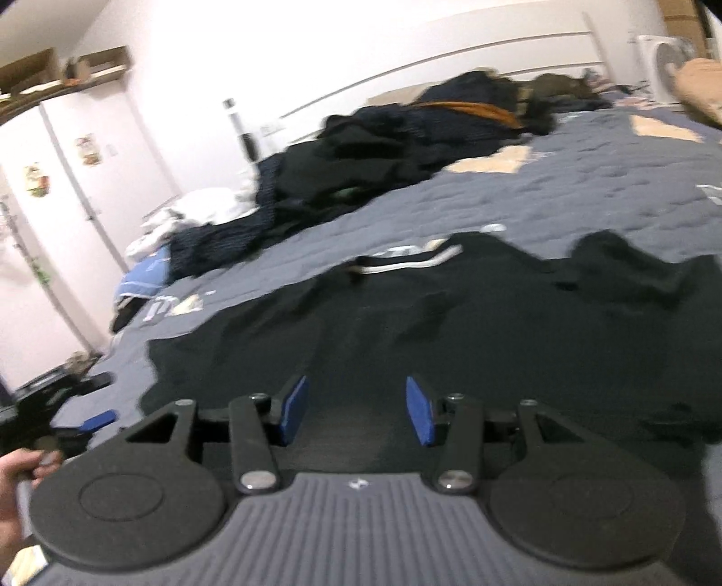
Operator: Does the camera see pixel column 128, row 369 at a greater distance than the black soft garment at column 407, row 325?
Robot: Yes
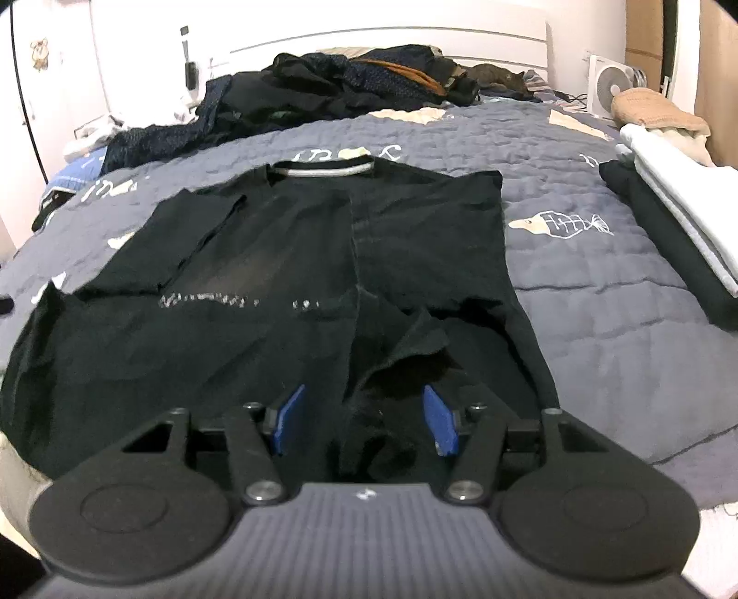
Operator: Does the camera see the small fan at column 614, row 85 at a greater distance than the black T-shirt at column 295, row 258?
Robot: Yes
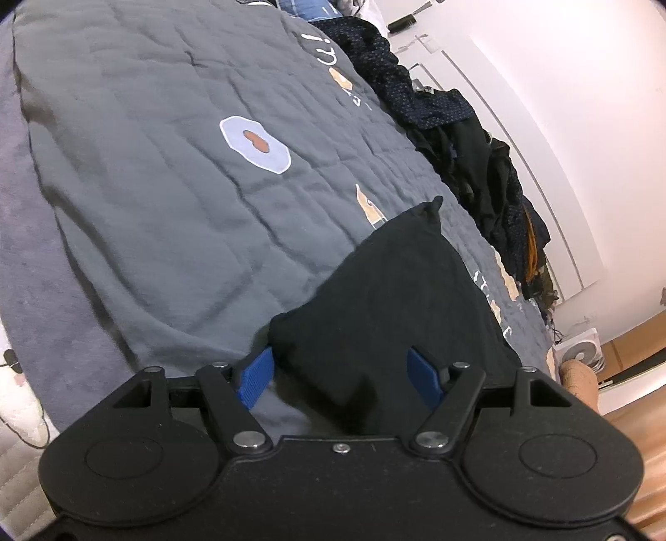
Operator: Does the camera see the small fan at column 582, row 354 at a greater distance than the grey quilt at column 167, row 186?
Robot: Yes
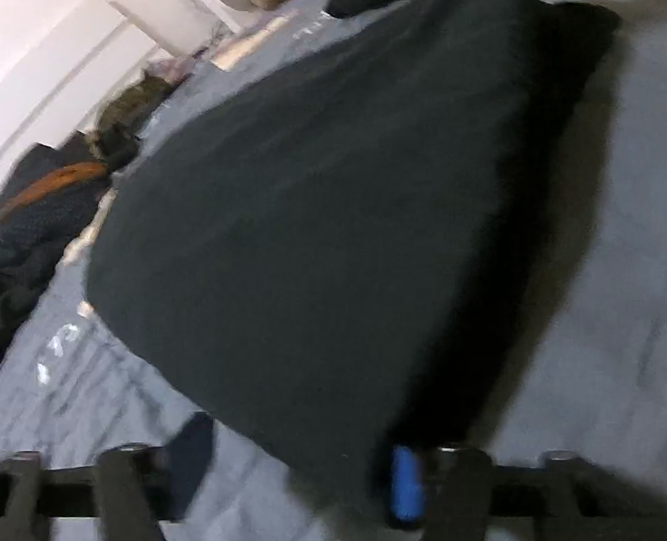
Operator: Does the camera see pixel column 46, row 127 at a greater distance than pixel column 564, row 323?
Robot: Yes
